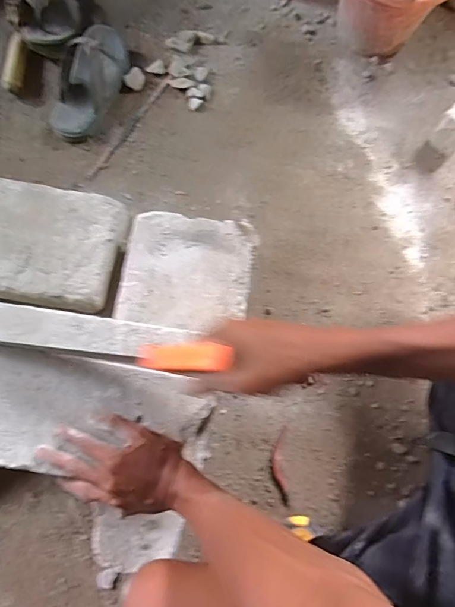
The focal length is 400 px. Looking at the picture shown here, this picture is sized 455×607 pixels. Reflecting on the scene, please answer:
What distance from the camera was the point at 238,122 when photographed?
33.24 inches

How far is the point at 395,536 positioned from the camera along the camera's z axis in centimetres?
40.5

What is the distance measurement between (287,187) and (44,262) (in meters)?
0.473

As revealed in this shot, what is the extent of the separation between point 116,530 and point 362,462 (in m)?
0.386

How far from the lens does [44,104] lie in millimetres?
843

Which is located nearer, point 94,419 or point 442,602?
point 442,602

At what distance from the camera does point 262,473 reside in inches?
24.71

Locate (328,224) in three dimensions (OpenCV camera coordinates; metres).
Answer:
(0.197, -0.155, 0.780)

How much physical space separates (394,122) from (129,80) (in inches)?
22.75

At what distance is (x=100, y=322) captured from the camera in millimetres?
534

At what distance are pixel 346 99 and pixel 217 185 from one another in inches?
14.39

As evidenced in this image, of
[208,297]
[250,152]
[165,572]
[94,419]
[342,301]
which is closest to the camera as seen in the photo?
[165,572]

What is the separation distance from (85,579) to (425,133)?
1.024 metres

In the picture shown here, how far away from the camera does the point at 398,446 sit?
2.131ft

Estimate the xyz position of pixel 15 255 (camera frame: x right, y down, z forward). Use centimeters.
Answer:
(-34.5, -7.8, 64.7)

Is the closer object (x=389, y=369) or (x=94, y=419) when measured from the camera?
(x=389, y=369)

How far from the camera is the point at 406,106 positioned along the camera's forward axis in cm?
88.4

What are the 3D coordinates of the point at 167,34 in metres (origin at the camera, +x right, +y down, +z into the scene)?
(-0.138, -0.616, 0.911)

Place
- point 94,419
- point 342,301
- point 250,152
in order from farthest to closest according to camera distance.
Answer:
point 250,152 > point 342,301 > point 94,419

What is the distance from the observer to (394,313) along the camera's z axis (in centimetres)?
72.6

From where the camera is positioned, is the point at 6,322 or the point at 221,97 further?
the point at 221,97

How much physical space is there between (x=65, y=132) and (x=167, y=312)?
463 mm

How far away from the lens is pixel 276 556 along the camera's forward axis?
0.864ft
